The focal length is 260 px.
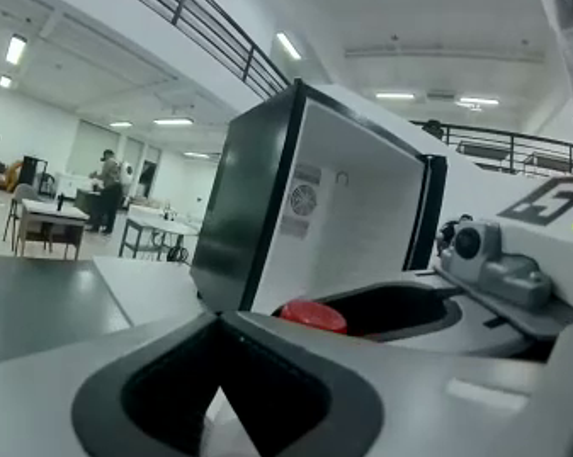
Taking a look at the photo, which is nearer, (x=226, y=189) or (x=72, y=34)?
(x=226, y=189)

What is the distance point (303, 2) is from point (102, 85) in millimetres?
4145

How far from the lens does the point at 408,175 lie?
0.638 meters

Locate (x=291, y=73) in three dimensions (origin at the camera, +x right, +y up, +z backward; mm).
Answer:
(245, 3352, -5042)

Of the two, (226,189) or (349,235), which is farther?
(349,235)

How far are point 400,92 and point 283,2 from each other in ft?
11.254

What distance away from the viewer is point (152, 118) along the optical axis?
4.098 metres

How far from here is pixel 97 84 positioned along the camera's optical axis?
3073 mm

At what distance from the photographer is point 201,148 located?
481.4cm

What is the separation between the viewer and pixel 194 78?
267.2cm

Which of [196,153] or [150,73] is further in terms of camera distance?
[196,153]

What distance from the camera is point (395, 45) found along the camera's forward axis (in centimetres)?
475.4

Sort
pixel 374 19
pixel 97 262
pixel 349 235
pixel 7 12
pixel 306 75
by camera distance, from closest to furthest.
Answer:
pixel 97 262 < pixel 349 235 < pixel 7 12 < pixel 374 19 < pixel 306 75

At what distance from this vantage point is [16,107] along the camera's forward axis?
3019 mm

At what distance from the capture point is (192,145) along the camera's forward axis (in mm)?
4757

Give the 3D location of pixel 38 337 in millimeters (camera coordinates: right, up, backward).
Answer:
(-1336, -702, -996)

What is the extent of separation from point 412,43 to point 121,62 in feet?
18.534

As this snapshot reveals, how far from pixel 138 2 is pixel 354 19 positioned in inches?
169.29

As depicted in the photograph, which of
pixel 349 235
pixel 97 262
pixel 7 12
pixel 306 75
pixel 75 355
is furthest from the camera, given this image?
pixel 306 75

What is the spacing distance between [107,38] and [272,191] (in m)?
3.186

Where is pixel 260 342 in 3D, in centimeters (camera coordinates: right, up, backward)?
(-0.7, -3.9, -8.6)

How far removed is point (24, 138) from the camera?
3.369 meters

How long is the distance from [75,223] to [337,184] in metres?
2.522
